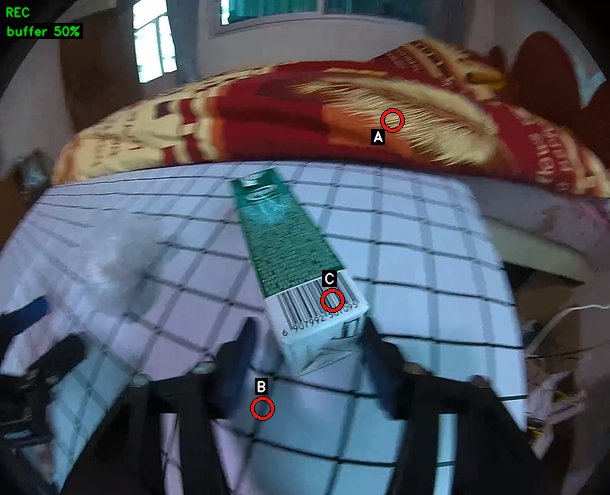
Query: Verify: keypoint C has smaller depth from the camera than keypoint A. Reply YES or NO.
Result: YES
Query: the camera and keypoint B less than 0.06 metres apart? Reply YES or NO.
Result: NO
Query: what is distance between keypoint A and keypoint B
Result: about 0.319 metres
